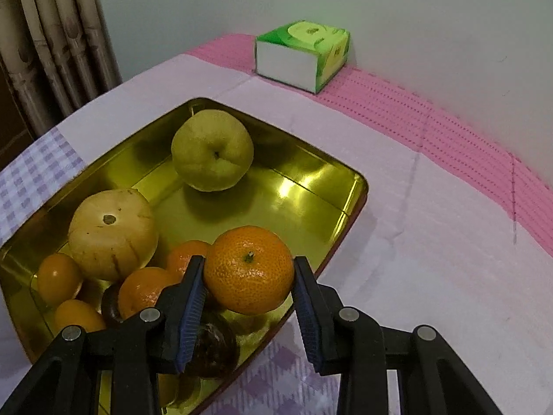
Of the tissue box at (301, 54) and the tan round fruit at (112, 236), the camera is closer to the tan round fruit.
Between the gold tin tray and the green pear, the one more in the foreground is the green pear.
